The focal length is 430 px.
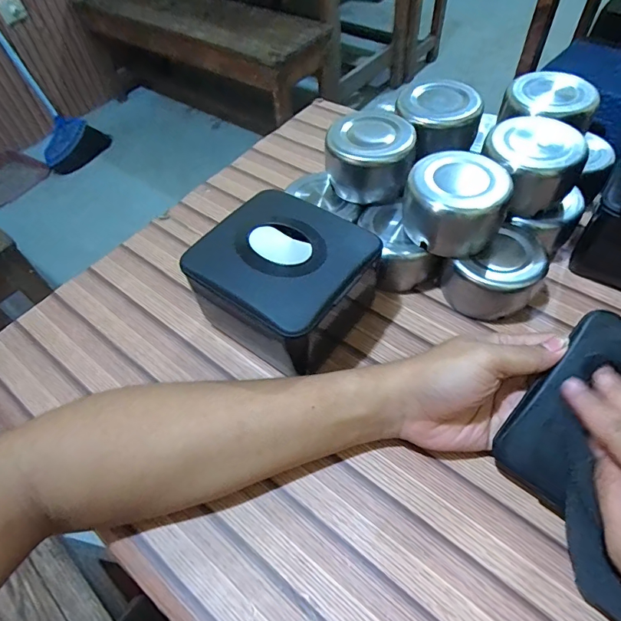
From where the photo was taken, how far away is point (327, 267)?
0.317 metres

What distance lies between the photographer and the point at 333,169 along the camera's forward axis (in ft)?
1.328

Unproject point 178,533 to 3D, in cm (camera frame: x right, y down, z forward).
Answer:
(-9.3, 15.6, 30.1)

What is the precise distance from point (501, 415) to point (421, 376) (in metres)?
0.067

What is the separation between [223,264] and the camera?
0.326m

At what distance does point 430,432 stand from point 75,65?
8.575 feet

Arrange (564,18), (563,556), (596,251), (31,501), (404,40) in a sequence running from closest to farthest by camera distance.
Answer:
(31,501), (563,556), (596,251), (564,18), (404,40)

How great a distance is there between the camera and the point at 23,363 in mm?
387

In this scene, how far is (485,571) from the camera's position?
272 millimetres

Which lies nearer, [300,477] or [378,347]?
[300,477]

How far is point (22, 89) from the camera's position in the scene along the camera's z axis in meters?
1.740

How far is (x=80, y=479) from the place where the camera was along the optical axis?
256mm

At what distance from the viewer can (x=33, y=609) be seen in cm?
53.0

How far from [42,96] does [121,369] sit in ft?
6.528

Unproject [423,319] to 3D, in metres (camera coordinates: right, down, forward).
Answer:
(0.102, 0.008, 0.388)

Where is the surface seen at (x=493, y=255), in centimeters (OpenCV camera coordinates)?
(15.6, -4.7, 36.5)

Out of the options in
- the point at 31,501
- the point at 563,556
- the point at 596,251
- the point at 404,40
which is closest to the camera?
the point at 31,501

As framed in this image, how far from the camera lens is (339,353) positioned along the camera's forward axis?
0.374 metres

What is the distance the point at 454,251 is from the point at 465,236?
1.6cm

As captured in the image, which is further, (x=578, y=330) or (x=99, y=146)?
(x=99, y=146)

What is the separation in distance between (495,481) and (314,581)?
0.143 metres

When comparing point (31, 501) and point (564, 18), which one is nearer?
point (31, 501)

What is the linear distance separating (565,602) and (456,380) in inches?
5.78
